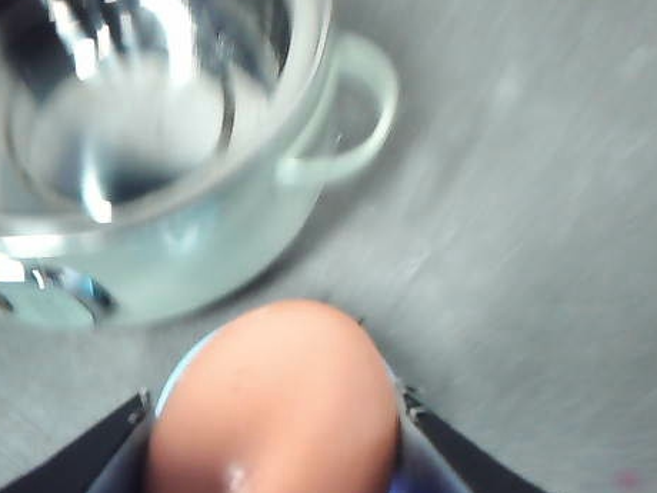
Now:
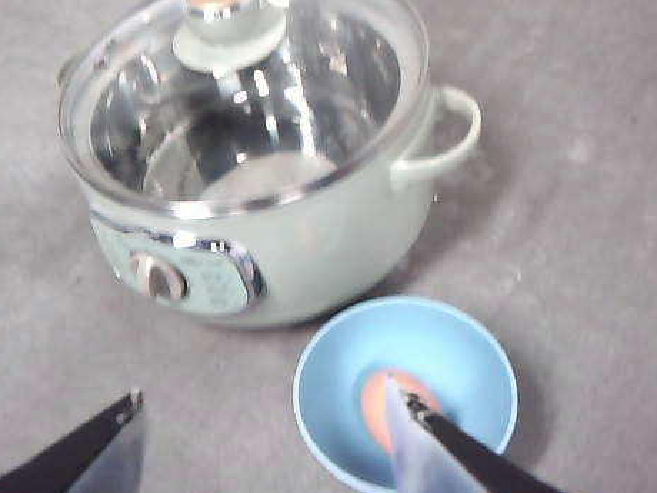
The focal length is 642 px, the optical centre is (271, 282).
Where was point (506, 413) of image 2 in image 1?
hidden
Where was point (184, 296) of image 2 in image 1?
[9, 311]
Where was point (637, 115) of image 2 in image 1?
[581, 37]
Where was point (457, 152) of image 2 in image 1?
[362, 148]
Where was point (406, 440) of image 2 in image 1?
on the gripper
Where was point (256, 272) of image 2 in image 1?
[100, 292]
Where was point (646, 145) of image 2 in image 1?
[586, 81]
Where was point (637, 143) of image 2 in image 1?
[576, 79]
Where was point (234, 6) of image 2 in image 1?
out of view
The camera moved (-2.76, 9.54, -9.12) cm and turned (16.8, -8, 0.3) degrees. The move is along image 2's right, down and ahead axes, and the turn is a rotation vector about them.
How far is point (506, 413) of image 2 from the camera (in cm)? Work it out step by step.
Match in image 1: hidden, so can't triangulate
Depth ~ 33.8 cm
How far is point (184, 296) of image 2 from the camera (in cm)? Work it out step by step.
Match in image 1: (9, 311)
Lens distortion: small
Corrected for the turn = (9, 311) rotated by (-16.8, 8, -0.3) degrees = (98, 503)
Disparity in y = 503 - 296 = 207 px
Pixels from centre = 503 - 282 = 221 px
Depth = (focal length * move down - pixels from centre * move ahead) / disparity = (642 * 9.54 - 221 * (-9.12)) / 207 = (6124.68 - (-2015.52)) / 207 = 8140.2 / 207 = 39.3 cm
